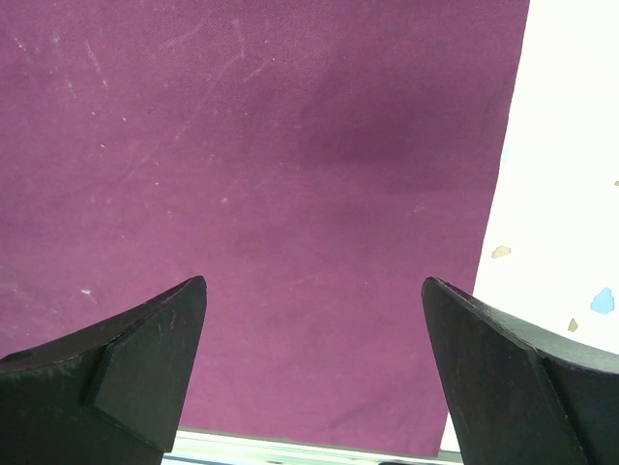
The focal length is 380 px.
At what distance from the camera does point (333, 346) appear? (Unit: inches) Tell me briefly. Relative to the camera, point (333, 346) sits at a depth of 10.7 in.
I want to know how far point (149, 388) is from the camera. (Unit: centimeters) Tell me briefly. In this image, the depth of point (149, 388) is roughly 9.8 cm.
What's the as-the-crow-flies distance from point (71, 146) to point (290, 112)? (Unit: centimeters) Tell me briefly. As the crow flies, point (71, 146) to point (290, 112) is 12.7 cm.
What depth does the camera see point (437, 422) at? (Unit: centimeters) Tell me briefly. Measured from the camera, point (437, 422) is 30.7 cm away.
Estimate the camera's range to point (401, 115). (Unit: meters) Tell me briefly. In camera coordinates, point (401, 115) has a depth of 0.170 m.
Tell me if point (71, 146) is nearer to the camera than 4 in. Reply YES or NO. NO.
